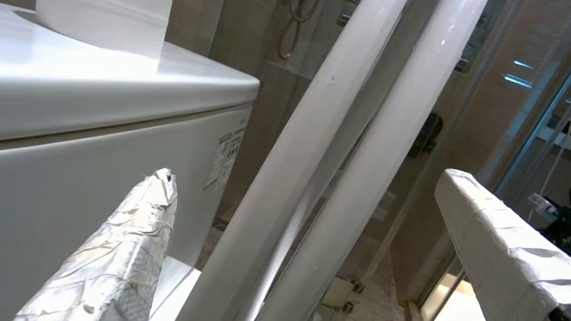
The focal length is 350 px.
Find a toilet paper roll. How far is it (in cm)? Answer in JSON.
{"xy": [119, 23], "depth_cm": 24.9}
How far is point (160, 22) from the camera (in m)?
0.276
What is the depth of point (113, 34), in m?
0.249
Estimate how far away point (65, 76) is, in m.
0.153
